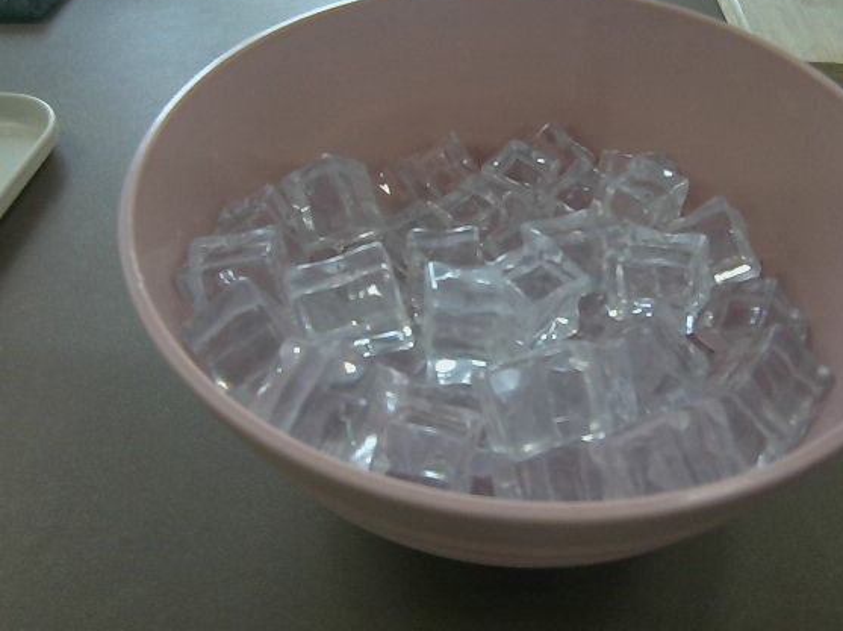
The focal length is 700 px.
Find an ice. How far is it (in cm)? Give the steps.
Pixel: (344, 297)
Opposite edges: (301, 322), (399, 292)
Apparent size = sqrt((399 - 301)**2 + (322 - 292)**2) = 102 px
Real size ~ 2.8 cm
Depth = focal length * real size / apparent size = 700 * 2.8 / 102 = 19.2 cm
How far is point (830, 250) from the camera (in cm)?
20.4
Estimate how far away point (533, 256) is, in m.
0.208
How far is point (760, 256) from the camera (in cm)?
22.9
